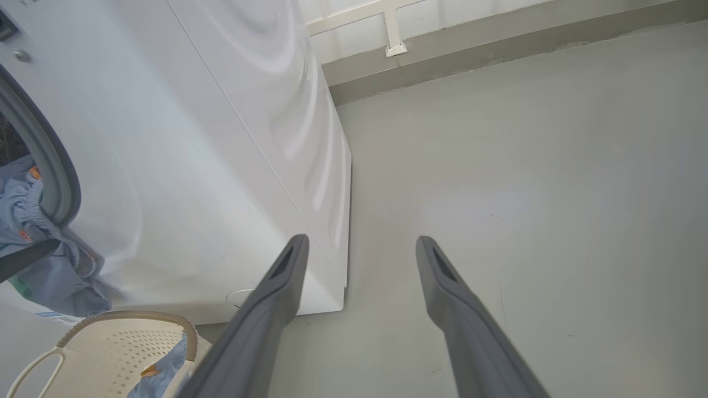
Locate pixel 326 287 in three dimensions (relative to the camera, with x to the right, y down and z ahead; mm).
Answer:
(-37, 119, 363)

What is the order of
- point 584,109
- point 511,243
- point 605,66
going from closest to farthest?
1. point 511,243
2. point 584,109
3. point 605,66

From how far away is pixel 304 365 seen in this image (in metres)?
0.392

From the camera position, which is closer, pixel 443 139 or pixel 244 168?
pixel 244 168

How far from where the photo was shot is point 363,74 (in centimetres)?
87.8

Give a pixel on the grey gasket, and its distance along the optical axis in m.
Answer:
(56, 166), 0.234 m

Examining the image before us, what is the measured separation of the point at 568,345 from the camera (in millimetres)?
317

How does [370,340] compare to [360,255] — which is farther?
[360,255]

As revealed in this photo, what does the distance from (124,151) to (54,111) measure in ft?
0.202

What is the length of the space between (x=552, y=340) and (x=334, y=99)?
838 millimetres

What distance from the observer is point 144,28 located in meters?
0.157

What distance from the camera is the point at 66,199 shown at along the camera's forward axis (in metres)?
0.266

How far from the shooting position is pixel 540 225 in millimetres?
432

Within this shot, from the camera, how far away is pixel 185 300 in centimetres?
38.8

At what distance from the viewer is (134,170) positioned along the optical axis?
0.710 ft

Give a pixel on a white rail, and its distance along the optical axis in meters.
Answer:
[395, 33], 0.865 meters

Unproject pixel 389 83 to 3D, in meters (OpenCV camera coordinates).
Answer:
(0.112, -0.368, 0.880)

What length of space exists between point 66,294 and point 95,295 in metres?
0.052

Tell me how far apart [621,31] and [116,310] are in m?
1.355
